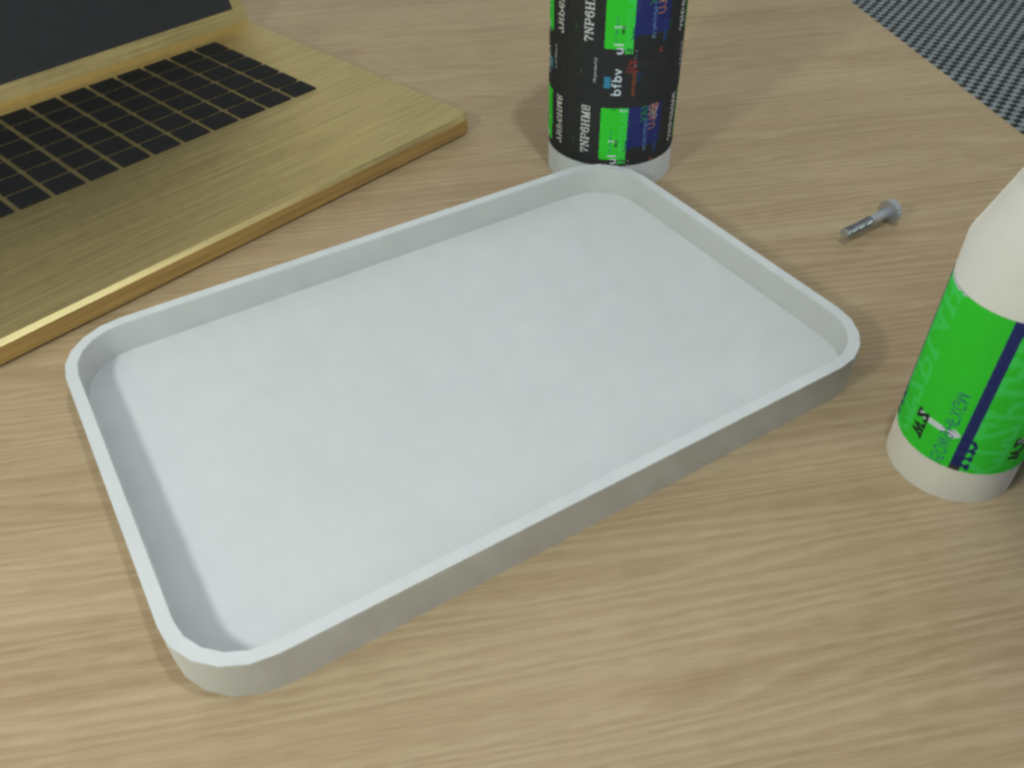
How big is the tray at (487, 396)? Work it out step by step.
Physical size: about 28.3 cm
Edges: (122, 530), (799, 282)
Apparent size = sqrt((799 - 122)^2 + (530 - 282)^2) = 721 px
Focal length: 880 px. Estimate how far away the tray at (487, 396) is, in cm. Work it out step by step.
Depth = focal length * physical size / apparent size = 880 * 28.3 / 721 = 34.5 cm
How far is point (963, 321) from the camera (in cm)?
27.5
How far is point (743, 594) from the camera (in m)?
0.286
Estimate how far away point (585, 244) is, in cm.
43.0
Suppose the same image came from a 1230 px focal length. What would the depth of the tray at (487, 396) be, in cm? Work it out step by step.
Depth = focal length * physical size / apparent size = 1230 * 28.3 / 721 = 48.3 cm
